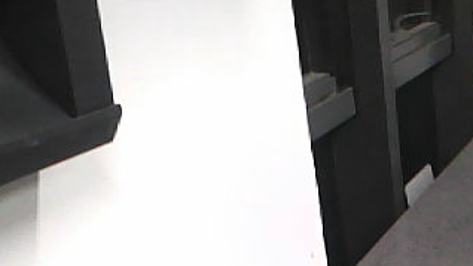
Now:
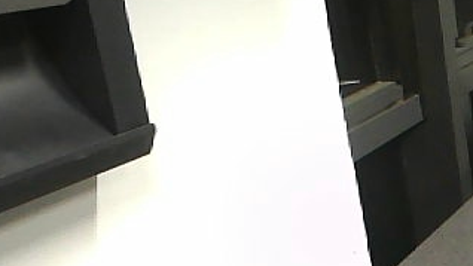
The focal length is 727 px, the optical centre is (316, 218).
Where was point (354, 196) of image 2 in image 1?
[312, 193]
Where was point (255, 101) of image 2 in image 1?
[217, 85]
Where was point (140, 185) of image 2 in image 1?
[91, 179]
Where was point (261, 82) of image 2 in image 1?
[223, 63]
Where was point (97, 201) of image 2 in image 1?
[40, 198]
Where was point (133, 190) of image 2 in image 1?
[82, 186]
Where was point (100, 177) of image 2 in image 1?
[44, 169]
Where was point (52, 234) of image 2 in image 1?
out of view
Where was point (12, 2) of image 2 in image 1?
out of view
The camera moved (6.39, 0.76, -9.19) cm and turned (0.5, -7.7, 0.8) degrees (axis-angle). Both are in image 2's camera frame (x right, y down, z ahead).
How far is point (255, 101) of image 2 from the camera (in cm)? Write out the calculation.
In image 1: (217, 85)
Lens distortion: small
Without the rotation = (217, 85) rotated by (-0.5, 7.7, -0.8) degrees = (314, 93)
Parallax in x = 314 - 255 = 59 px
Pixels from centre = 314 - 316 = -2 px
Depth = (focal length * move right - pixels from centre * move ahead) / parallax = (727 * 6.39 - (-2) * (-9.19)) / 59 = (4645.53 - 18.38) / 59 = 4627.15 / 59 = 78.4 cm
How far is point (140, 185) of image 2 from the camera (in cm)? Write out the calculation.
In image 1: (91, 179)
Lens distortion: small
Without the rotation = (91, 179) rotated by (-0.5, 7.7, -0.8) degrees = (194, 189)
Parallax in x = 194 - 140 = 54 px
Pixels from centre = 194 - 316 = -122 px
Depth = (focal length * move right - pixels from centre * move ahead) / parallax = (727 * 6.39 - (-122) * (-9.19)) / 54 = (4645.53 - 1121.18) / 54 = 3524.35 / 54 = 65.3 cm
